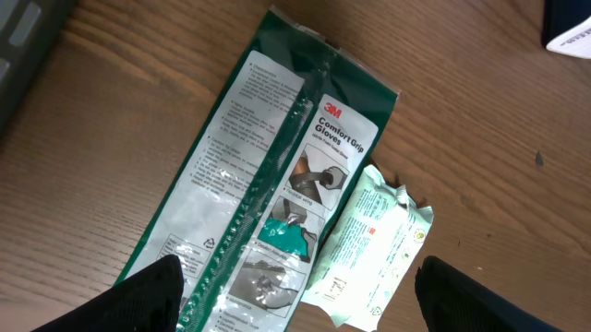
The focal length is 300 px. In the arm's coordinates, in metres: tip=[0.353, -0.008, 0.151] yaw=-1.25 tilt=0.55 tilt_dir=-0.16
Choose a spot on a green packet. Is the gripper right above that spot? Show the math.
Green packet: at (261, 187)
Where the gripper would land: (245, 212)
Gap right in the image ≈ 0.012 m
Gap up in the image ≈ 0.020 m
Image right, in the arm's axes = (cos(yaw), sin(yaw)) = (cos(-1.25), sin(-1.25)) = (0.315, -0.949)
Image up, in the arm's axes = (-sin(yaw), cos(yaw)) = (0.949, 0.315)
Move = gap right · image right + gap up · image up = 0.012 · (0.315, -0.949) + 0.020 · (0.949, 0.315) = (0.023, -0.005) m
Target = tip + move = (0.353, -0.008) + (0.023, -0.005) = (0.376, -0.013) m
Length of the move = √(0.023² + (-0.005)²) = 0.024 m
Lined up (within 0.02 m)? 0.024 ≥ 0.02, so no
